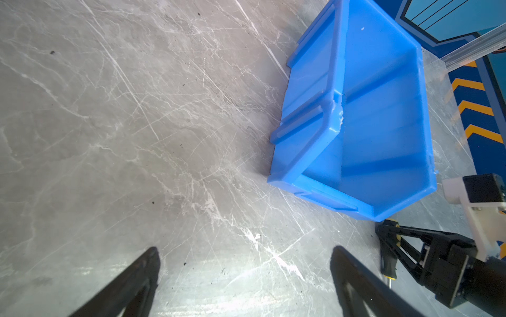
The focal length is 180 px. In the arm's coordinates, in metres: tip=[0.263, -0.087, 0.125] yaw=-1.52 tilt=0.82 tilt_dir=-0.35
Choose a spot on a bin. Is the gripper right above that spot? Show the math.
Bin: pixel (354, 157)
Going straight down, the gripper lands at: (204, 233)
Error right in the picture ≈ 0.221 m
Error up in the picture ≈ 0.095 m
Picture right, in the arm's axes = (cos(yaw), sin(yaw)) = (cos(-1.52), sin(-1.52)) = (0.051, -0.999)
Picture up, in the arm's axes = (-sin(yaw), cos(yaw)) = (0.999, 0.051)
Move = error right × picture right + error up × picture up = 0.221 × (0.051, -0.999) + 0.095 × (0.999, 0.051) = (0.106, -0.216) m
Target = tip + move = (0.263, -0.087) + (0.106, -0.216) = (0.369, -0.303) m
Distance to move = √(0.106² + (-0.216)²) = 0.241 m
Lined up (within 0.02 m)? 0.241 ≥ 0.02, so no
